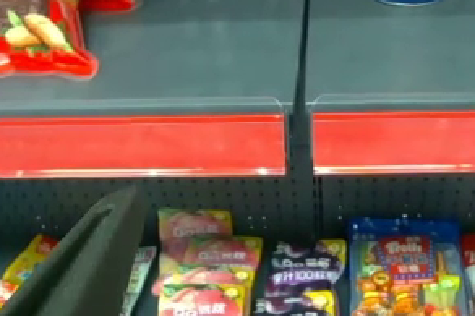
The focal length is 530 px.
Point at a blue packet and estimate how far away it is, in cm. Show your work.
Pixel: (407, 305)
Endpoints: (352, 290), (464, 294)
Apparent size = sqrt((464 - 352)^2 + (294 - 290)^2) = 112 px
Physical size ≈ 14.5 cm
Distance = focal length * physical size / apparent size = 530 * 14.5 / 112 = 68.6 cm
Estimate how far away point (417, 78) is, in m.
0.36
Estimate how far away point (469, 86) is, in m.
0.35
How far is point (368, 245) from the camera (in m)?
0.75
